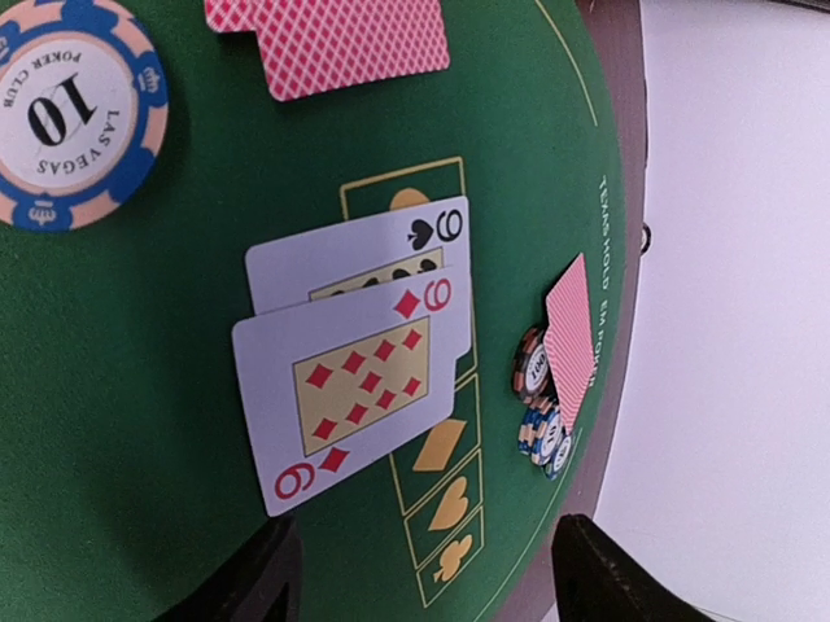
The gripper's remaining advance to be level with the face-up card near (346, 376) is 1.9 in.
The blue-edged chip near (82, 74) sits 4.6 in from the gripper's fingertips.
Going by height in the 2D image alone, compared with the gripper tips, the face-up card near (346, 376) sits higher.
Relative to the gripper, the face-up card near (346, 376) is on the left.
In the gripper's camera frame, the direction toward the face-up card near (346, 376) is up.
